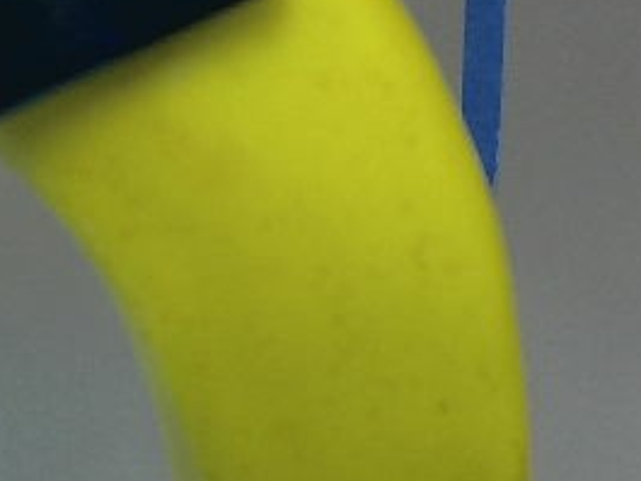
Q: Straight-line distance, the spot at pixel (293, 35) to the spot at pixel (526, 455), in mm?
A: 43 millimetres.
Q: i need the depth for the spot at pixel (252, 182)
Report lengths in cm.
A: 8.7 centimetres.
